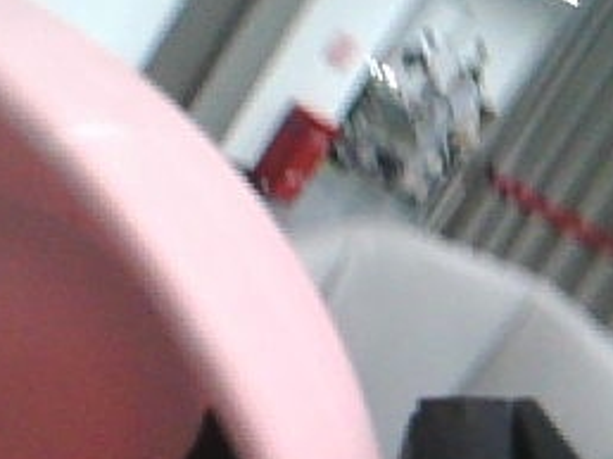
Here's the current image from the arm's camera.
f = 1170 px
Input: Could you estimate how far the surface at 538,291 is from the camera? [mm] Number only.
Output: 1052
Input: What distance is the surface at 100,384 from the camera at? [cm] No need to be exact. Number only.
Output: 16
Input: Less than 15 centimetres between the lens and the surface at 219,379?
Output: Yes
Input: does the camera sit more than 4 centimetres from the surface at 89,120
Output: Yes
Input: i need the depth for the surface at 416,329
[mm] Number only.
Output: 1011
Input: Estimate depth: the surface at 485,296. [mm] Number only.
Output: 1029
